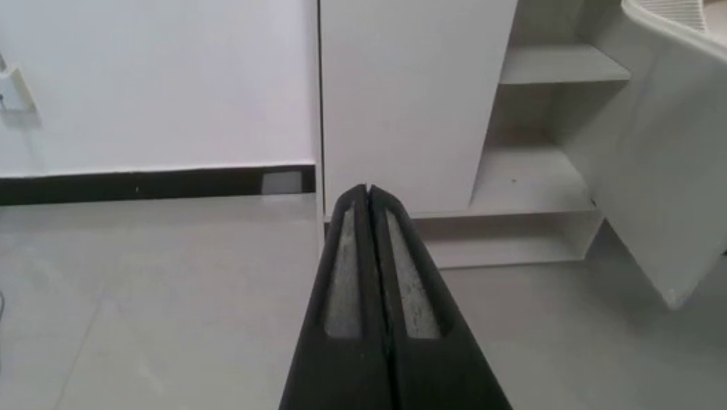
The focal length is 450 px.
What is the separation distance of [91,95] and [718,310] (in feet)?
4.169

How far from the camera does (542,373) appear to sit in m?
0.754

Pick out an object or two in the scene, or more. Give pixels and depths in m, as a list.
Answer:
- grey floor [98,325]: 0.757 m

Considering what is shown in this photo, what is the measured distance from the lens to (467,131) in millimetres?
710

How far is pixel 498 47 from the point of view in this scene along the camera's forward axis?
0.629 meters

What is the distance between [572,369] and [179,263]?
744 mm

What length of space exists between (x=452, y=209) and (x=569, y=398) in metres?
0.355

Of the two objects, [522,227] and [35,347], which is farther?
[522,227]

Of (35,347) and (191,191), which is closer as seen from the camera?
(35,347)

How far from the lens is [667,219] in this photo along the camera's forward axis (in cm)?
67.8

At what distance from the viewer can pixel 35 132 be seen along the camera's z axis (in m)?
0.877

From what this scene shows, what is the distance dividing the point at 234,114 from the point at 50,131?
1.250 ft

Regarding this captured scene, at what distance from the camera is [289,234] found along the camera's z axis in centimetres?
95.3

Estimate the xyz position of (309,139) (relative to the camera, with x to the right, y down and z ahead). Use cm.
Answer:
(-11.8, -13.9, 96.0)

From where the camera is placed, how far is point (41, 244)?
0.885 m

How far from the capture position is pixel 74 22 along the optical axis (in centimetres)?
77.5

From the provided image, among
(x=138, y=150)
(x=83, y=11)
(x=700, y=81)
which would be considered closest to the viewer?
(x=700, y=81)

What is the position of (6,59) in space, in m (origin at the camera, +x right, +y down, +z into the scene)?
(-0.667, -0.272, 0.790)
